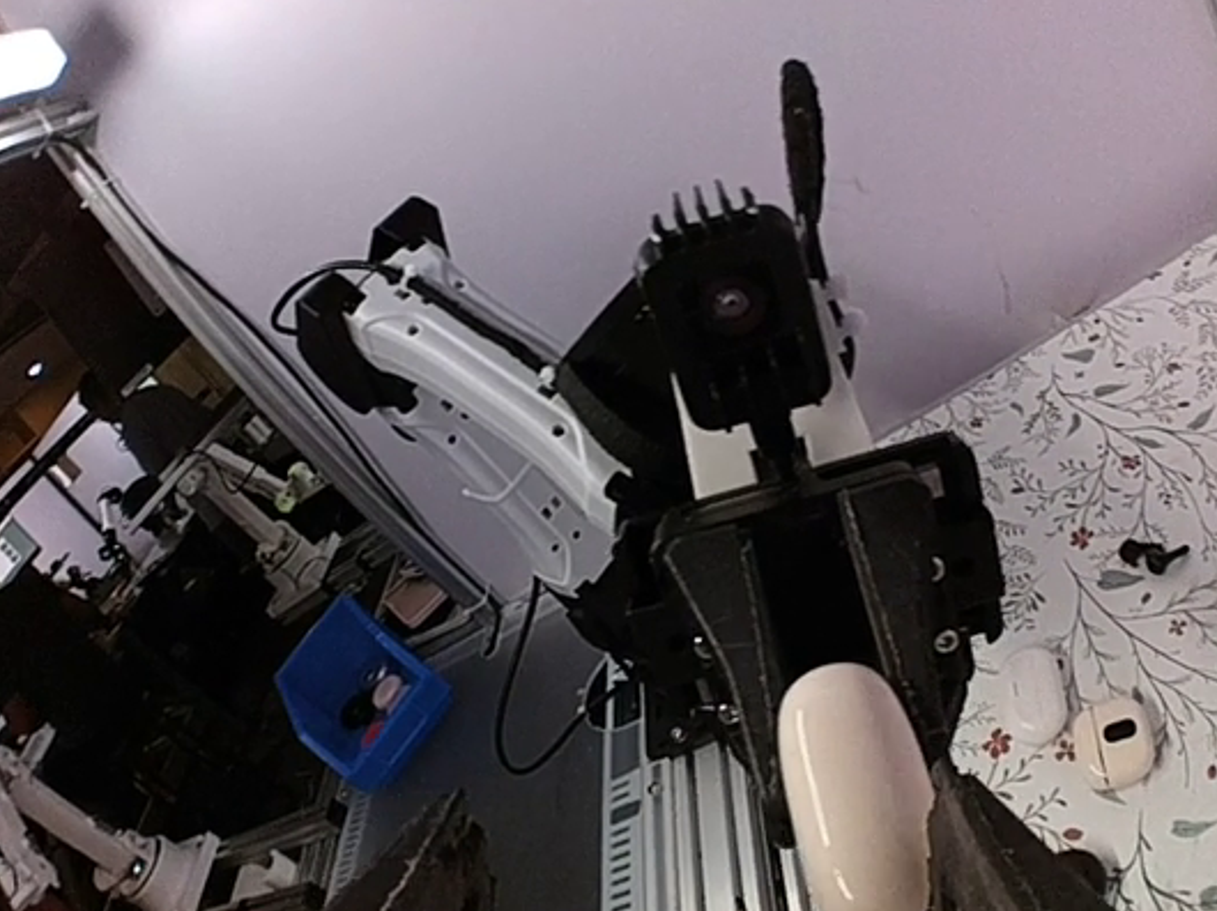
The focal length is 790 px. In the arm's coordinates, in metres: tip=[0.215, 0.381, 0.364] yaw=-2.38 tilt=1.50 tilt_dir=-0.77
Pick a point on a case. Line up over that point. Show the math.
Case: pixel (854, 806)
Spot straight below the gripper: (809, 897)
Gap right in the picture ≈ 0.012 m
Gap up in the picture ≈ 0.011 m
Picture right, in the arm's axes = (cos(yaw), sin(yaw)) = (cos(-2.38), sin(-2.38)) = (-0.724, -0.690)
Picture up, in the arm's axes = (-sin(yaw), cos(yaw)) = (0.690, -0.724)
Move = gap right * picture right + gap up * picture up = 0.012 * (-0.724, -0.690) + 0.011 * (0.690, -0.724) = (-0.001, -0.016) m
Target = tip + move = (0.215, 0.381) + (-0.001, -0.016) = (0.214, 0.365) m
Distance to move = sqrt((-0.001)^2 + (-0.016)^2) = 0.016 m
Lined up already (within 0.02 m)? 0.016 < 0.02, so yes
